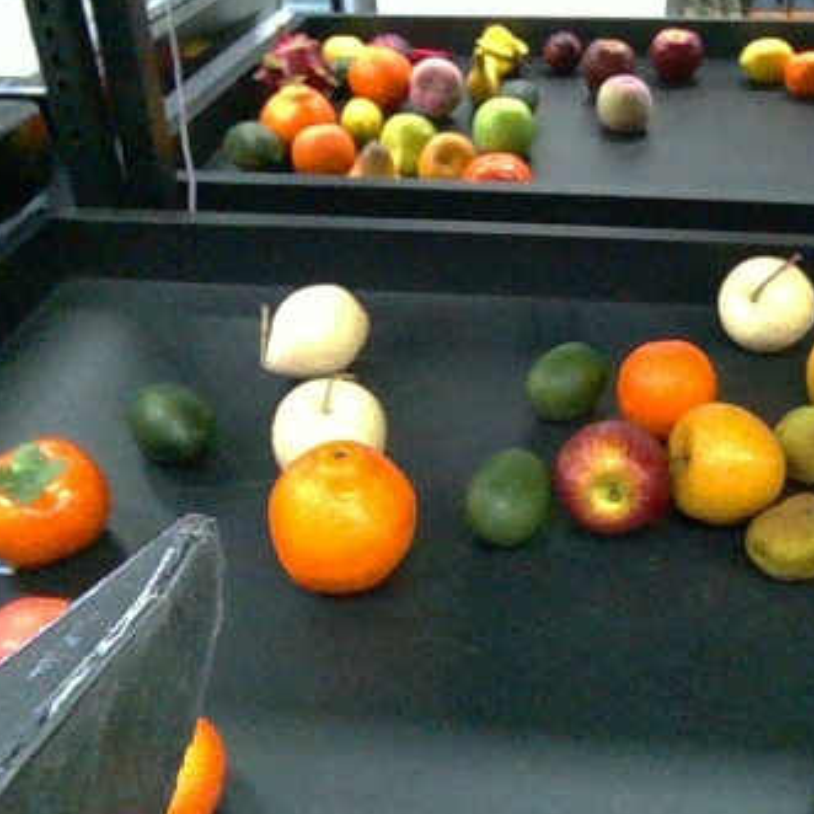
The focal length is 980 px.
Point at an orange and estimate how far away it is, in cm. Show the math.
Location: (343, 505)
Edge pixels: (343, 441), (343, 593)
Span in the image = 593 - 441 = 152 px
True span ~ 9.9 cm
Depth = focal length * true span / span in the image = 980 * 9.9 / 152 = 63.8 cm
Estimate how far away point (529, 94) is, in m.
1.808
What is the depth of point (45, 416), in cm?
84.0
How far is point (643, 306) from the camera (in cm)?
103.2
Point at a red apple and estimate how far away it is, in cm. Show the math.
Location: (611, 468)
Edge pixels: (554, 478), (667, 478)
Span in the image = 667 - 554 = 113 px
True span ~ 8.1 cm
Depth = focal length * true span / span in the image = 980 * 8.1 / 113 = 70.2 cm
